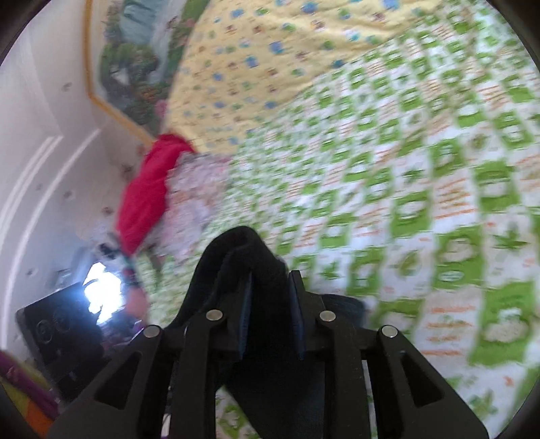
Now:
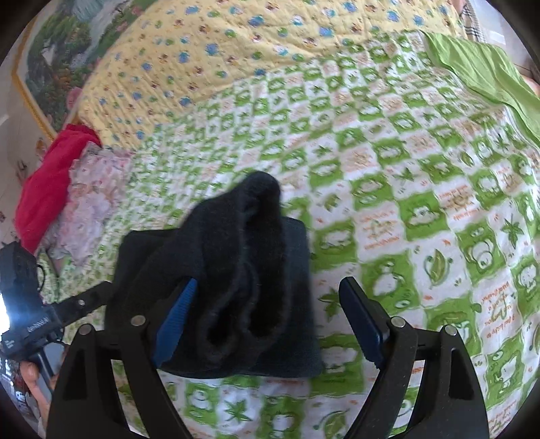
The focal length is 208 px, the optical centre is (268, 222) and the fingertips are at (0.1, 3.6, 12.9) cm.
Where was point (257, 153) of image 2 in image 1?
[342, 170]
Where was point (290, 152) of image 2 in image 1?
[376, 172]
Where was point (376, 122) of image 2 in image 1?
[477, 128]
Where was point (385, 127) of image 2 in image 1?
[490, 138]
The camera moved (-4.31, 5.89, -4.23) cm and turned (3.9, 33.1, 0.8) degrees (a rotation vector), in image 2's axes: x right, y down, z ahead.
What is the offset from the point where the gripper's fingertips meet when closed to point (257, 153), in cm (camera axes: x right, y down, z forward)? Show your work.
Match in image 1: (342, 170)
Lens distortion: too large to triangulate
Depth by eye ≈ 32.0 cm
Right of the camera ≈ -1.7 cm
Down from the camera ≈ -11.1 cm
Offset = (right, down, depth) - fingertips = (-1.7, -11.1, 32.0) - (0.1, 3.6, 12.9) = (-1.8, -14.7, 19.1) cm
Is that point where the fingertips would close? no
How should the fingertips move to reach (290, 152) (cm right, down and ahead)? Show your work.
Match in image 1: (376, 172)
Lens distortion: too large to triangulate
Depth by eye ≈ 28.3 cm
Right of the camera ≈ 3.2 cm
Down from the camera ≈ -10.0 cm
Offset = (right, down, depth) - fingertips = (3.2, -10.0, 28.3) - (0.1, 3.6, 12.9) = (3.1, -13.6, 15.4) cm
Is that point where the fingertips would close? no
